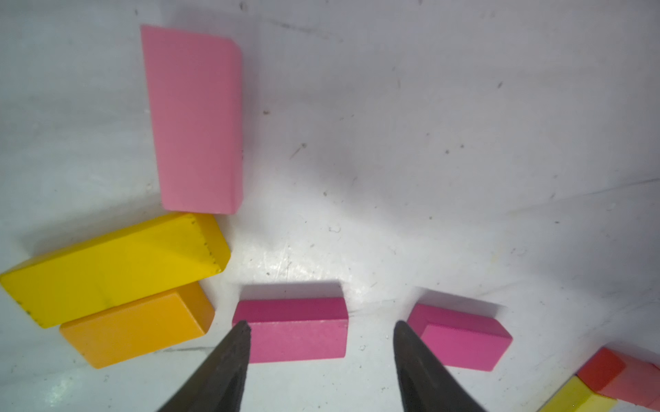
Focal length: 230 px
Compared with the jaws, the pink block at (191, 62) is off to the left.
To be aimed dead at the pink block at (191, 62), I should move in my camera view up.
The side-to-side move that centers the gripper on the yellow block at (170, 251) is seven centimetres to the left.
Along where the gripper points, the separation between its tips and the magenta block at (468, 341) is two centimetres.
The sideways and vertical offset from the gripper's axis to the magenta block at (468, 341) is eight centimetres to the right and four centimetres down.
